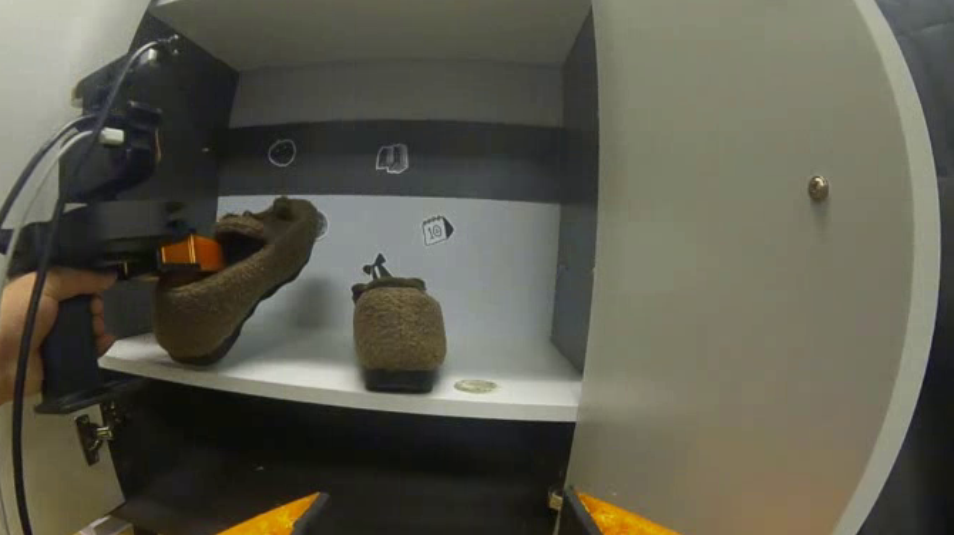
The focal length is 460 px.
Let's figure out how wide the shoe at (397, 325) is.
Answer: 6.9 cm
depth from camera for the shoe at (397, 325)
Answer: 34.3 cm
